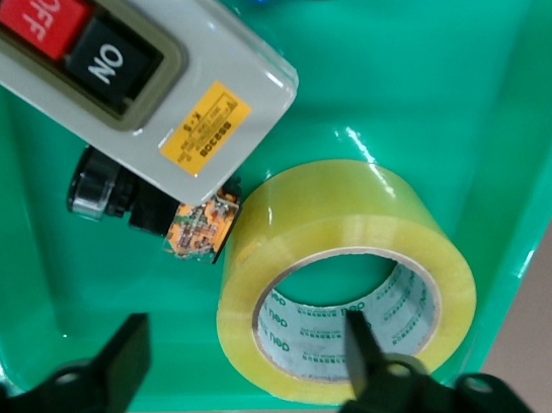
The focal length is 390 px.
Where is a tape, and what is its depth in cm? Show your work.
Pixel: (317, 212)
Endpoints: (217, 321), (446, 238)
Size in the image = √((446 - 217)² + (321 - 238)²) = 244 px
Actual size ≈ 9.9 cm
Distance from the camera = focal length × actual size / size in the image = 390 × 9.9 / 244 = 15.8 cm
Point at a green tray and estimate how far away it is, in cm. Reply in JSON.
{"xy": [446, 71], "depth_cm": 16.5}
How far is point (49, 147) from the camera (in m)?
0.172
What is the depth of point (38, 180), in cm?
18.0
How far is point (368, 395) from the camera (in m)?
0.095
